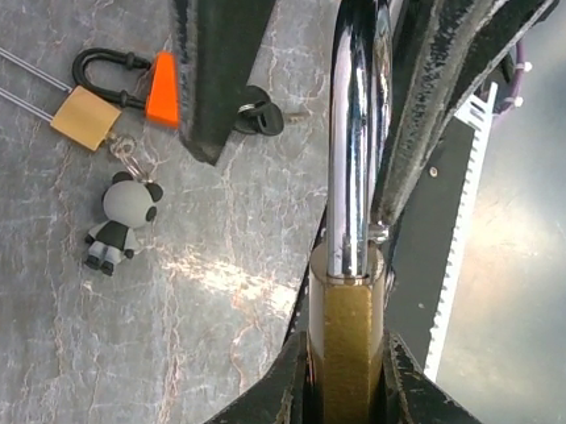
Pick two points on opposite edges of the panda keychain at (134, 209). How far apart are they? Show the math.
Physical size ≈ 2.9 cm
Endpoints: (103, 201), (155, 215)
Size in the image = √((155 − 103)² + (215 − 201)²) = 54 px
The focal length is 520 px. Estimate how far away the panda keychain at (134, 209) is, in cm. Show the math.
Depth = focal length × physical size / size in the image = 520 × 2.9 / 54 = 27.9 cm
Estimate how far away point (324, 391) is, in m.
0.10
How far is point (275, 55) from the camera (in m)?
0.37
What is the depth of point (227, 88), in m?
0.12
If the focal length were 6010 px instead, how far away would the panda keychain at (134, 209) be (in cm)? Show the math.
Depth = focal length × physical size / size in the image = 6010 × 2.9 / 54 = 322.8 cm
